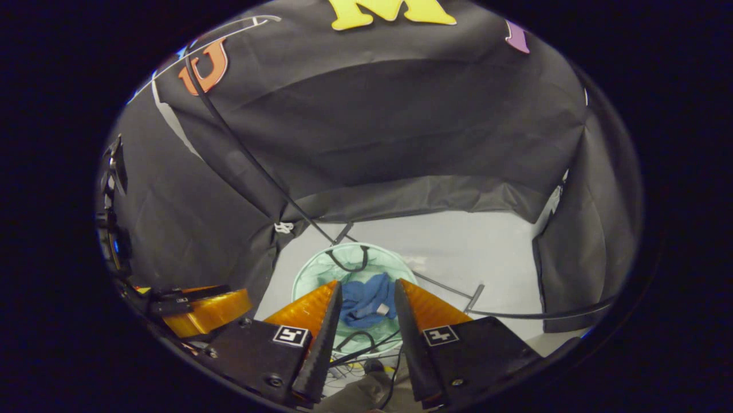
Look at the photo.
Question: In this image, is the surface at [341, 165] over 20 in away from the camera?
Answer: Yes.

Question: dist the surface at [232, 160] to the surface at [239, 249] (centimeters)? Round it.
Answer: About 66 cm, straight-line.

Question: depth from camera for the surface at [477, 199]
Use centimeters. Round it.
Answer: Somewhere near 91 cm.

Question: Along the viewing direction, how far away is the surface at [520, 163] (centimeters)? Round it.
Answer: About 64 cm from the camera.

